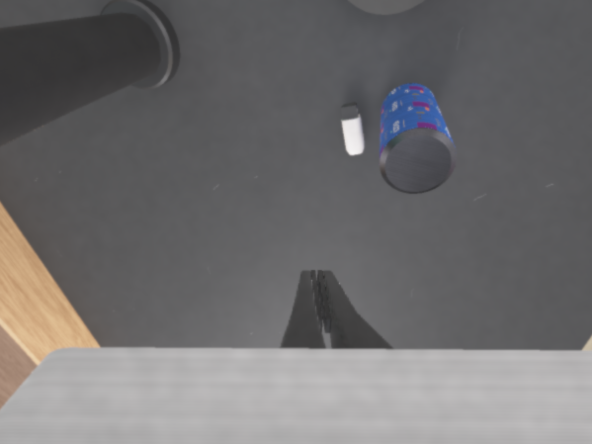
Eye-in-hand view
Input: to point at the plug at (352, 129) how must the gripper move in left right and up down
Output: The horizontal and vertical correction to target the plug at (352, 129) is 0.058 metres to the right and 0.026 metres up.
Input: What left-right and up-down translation of the end effector aligns it with the can at (414, 140), leaving depth alone?
Output: The end effector points straight at the can at (414, 140) after shifting 0.077 metres to the right and 0.036 metres up.
Input: Along the approach direction, how far must the gripper still advance to reach the can at (414, 140)?
Output: The can at (414, 140) lies ahead of the gripper tips, along the gripper axis, by 0.117 metres.
Input: Move the end effector until it points at the spot at pixel (429, 165) — how far in each direction, sideways and vertical?
Output: To face the spot at pixel (429, 165) head-on, the hand should translate 0.091 metres to the right and 0.019 metres up.
